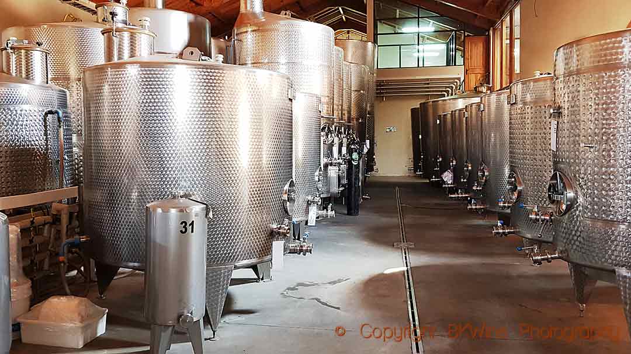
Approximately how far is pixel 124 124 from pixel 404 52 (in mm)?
15036

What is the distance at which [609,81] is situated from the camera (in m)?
2.78

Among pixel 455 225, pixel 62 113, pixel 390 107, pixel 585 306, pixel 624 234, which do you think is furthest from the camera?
pixel 390 107

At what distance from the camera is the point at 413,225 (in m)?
7.37

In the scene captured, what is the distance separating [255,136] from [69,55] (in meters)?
2.84

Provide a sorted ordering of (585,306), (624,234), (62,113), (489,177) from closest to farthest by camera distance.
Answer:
(624,234) → (585,306) → (62,113) → (489,177)

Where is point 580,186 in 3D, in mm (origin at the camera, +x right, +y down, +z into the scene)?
(1419, 50, 2941)

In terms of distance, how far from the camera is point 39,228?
4.26 meters

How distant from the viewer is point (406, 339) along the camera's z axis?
3129mm

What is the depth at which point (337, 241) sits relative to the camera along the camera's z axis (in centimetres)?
630

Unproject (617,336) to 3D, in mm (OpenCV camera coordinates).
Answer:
(1730, 918, 3148)

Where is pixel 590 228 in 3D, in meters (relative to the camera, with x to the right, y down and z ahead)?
(1.45, 0.27, 2.90)

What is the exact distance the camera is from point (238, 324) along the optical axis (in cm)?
340

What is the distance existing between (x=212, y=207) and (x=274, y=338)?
32.7 inches

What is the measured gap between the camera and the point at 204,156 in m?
3.14

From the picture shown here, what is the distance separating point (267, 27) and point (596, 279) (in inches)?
174

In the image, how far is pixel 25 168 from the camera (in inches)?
162

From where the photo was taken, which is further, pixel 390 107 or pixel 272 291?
pixel 390 107

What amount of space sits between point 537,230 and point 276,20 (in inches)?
143

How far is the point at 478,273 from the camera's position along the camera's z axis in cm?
470

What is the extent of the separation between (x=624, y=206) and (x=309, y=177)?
3477 mm

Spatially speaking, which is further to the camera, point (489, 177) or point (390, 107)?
point (390, 107)

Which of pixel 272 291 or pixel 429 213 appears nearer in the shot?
pixel 272 291
